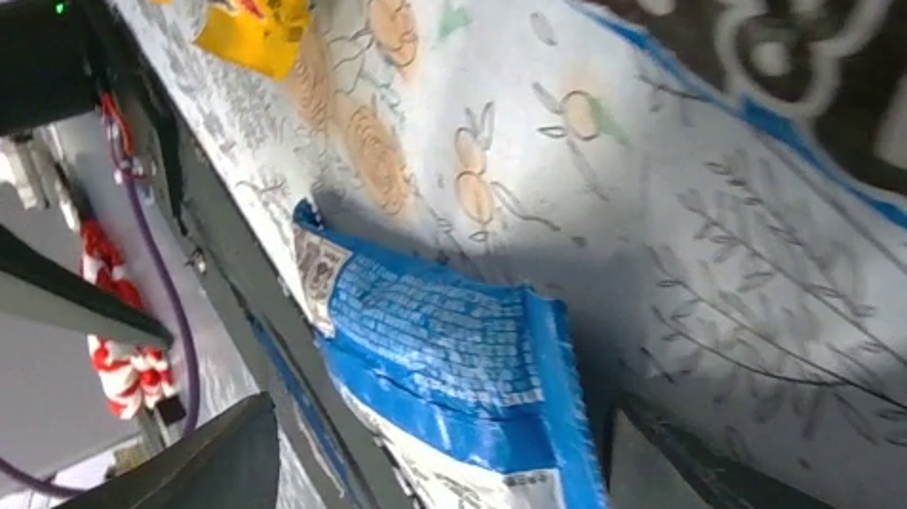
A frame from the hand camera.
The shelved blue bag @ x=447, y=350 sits 1.2 centimetres from the gripper's fingertips.
